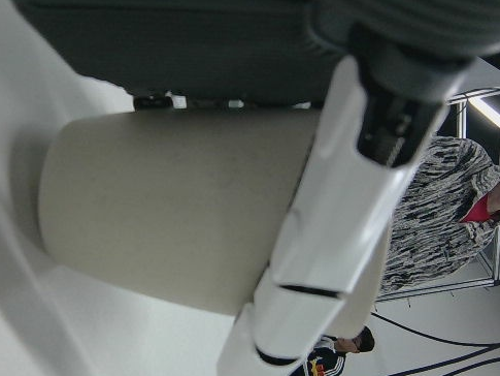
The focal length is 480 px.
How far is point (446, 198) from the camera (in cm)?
146.3
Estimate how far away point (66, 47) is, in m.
0.088
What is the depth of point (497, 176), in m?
1.434
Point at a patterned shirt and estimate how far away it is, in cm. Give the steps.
Pixel: (433, 244)
Edge pixels: (413, 284), (484, 151)
Size in pixels = √((484 − 413)² + (284 − 151)²) = 151 px
Real size ≈ 47.1 cm
Distance = focal length × real size ÷ size in pixels = 480 × 47.1 ÷ 151 = 149.7 cm
